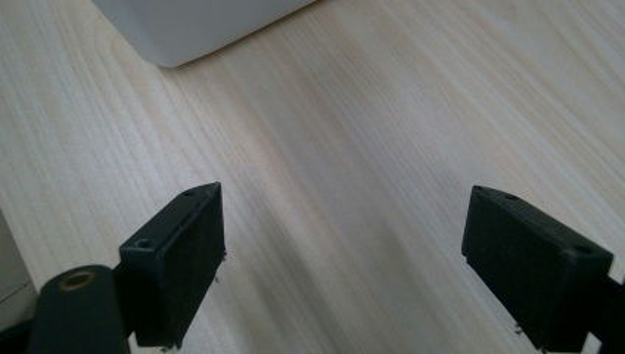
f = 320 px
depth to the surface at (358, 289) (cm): 12.3
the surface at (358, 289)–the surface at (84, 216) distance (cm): 11.3
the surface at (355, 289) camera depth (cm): 12.3
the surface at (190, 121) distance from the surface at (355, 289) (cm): 9.8
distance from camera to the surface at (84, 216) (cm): 12.7
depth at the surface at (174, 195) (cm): 13.0
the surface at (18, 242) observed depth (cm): 12.4
